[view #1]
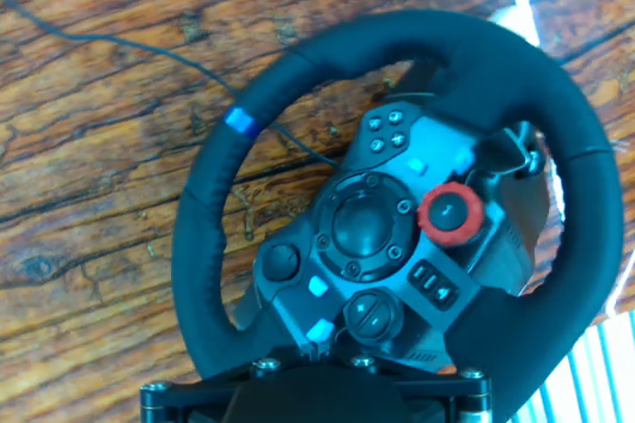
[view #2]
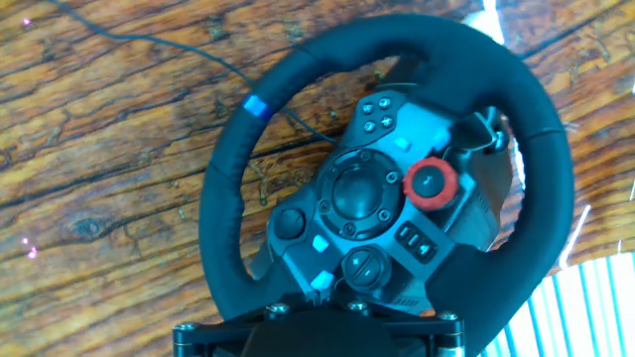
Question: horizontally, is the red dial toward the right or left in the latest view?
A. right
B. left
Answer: A

